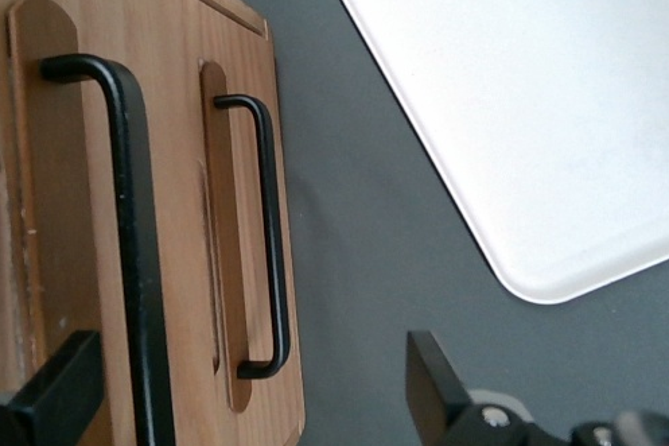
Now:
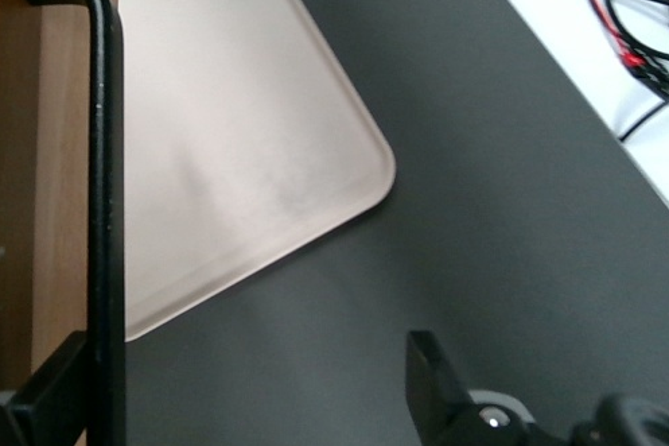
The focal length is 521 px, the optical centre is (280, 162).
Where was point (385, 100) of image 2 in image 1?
out of view
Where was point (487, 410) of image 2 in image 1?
on the gripper
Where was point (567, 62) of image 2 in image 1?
out of view
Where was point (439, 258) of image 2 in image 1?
out of view
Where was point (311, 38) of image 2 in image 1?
out of view
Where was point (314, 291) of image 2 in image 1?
out of view
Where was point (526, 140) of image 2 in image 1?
out of view
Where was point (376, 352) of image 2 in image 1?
out of view
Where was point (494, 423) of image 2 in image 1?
on the gripper
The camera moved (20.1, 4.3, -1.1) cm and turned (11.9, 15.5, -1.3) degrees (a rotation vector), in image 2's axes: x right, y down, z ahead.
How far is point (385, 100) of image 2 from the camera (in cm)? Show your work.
In image 1: out of view, so can't triangulate
Depth by eye: about 41.9 cm
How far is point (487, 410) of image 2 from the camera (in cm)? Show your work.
In image 1: it moves with the camera, so can't triangulate
Depth by eye: about 9.6 cm
